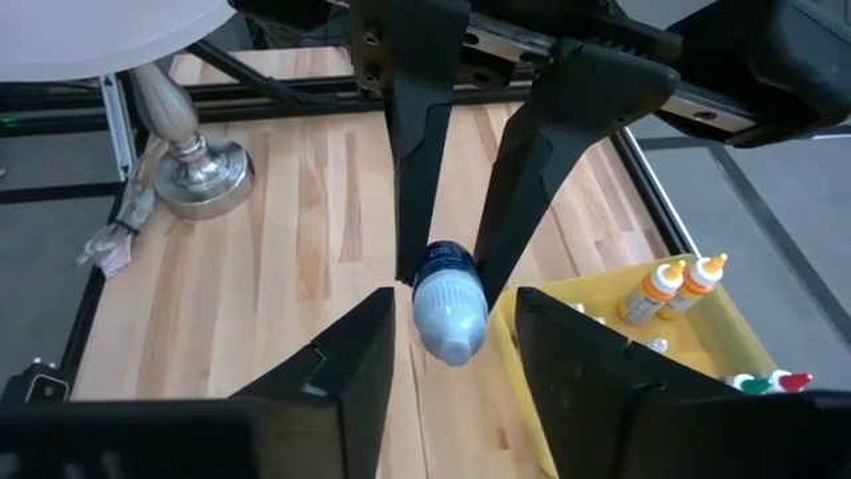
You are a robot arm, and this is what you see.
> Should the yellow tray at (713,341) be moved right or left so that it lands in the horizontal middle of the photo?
left
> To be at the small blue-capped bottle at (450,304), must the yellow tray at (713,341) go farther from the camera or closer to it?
closer
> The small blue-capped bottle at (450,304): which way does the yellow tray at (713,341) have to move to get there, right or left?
left
